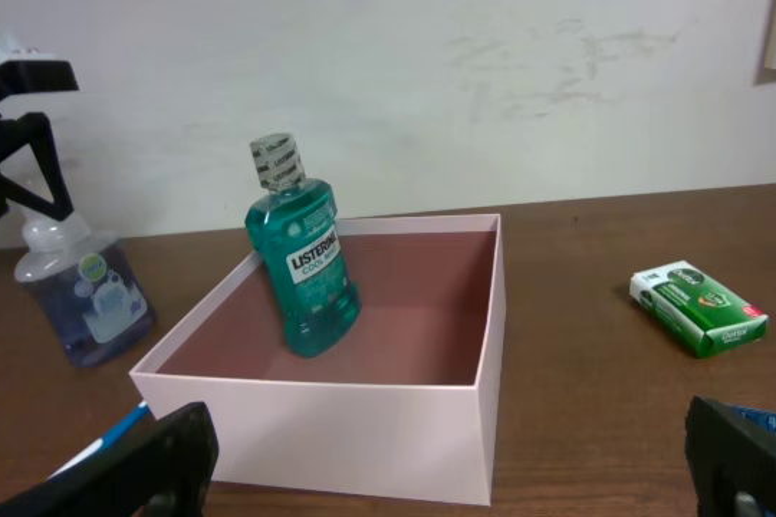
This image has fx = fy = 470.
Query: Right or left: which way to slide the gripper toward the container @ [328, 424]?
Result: left
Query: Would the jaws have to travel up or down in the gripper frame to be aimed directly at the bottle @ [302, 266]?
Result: down
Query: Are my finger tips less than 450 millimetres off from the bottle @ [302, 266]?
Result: yes
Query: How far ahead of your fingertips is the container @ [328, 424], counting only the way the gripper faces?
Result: 110 millimetres
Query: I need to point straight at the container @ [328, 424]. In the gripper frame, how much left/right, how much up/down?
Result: 57 millimetres to the left; 107 millimetres down
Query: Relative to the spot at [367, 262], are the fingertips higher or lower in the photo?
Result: lower
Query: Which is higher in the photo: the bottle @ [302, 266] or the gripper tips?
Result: the bottle @ [302, 266]
